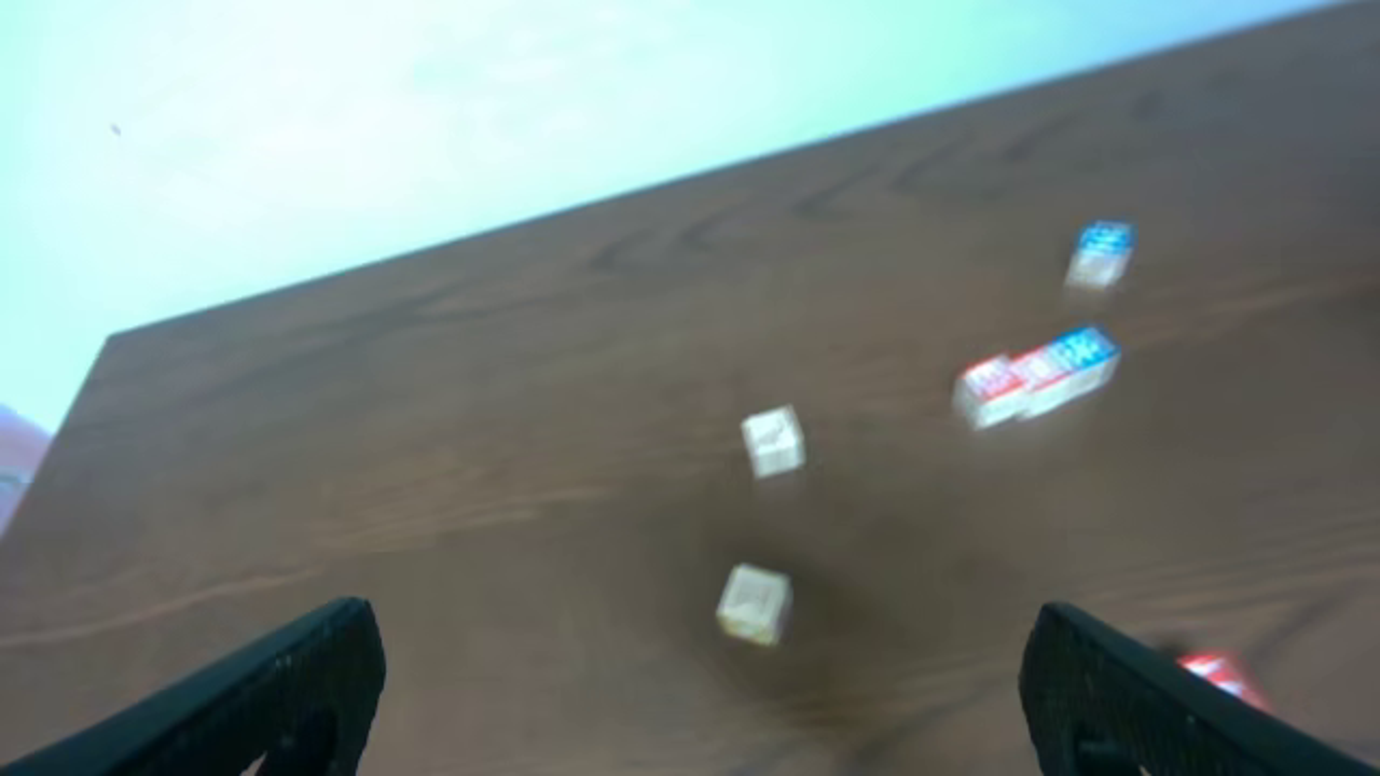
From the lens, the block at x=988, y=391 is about 448 mm away.
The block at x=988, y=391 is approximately 46 mm in width.
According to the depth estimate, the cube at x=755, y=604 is 387 mm from the camera.
